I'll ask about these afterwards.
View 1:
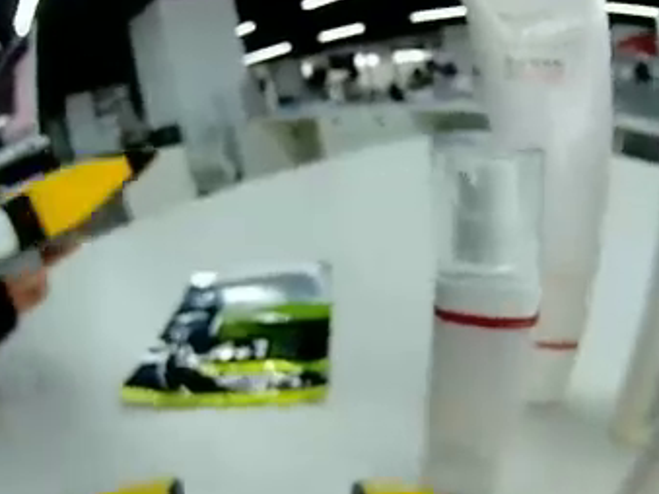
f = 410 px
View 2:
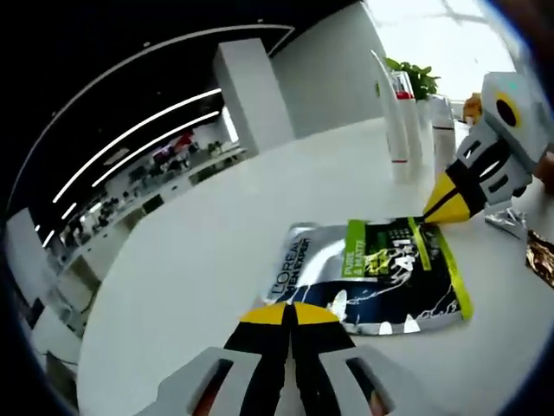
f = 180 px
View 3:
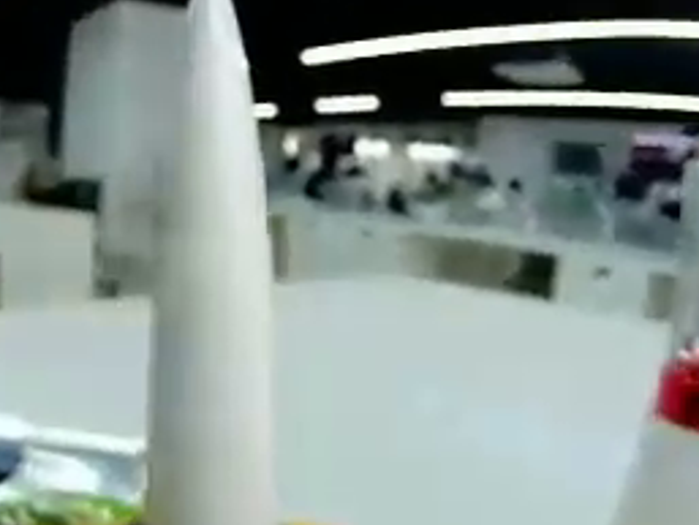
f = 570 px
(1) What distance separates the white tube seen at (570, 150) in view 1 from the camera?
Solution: Roughly 13.1 centimetres.
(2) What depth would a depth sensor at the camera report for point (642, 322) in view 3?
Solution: Roughly 81.4 centimetres.
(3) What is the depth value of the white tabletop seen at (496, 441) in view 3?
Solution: Roughly 37.4 centimetres.
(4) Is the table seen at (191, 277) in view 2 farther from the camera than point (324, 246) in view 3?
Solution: No.
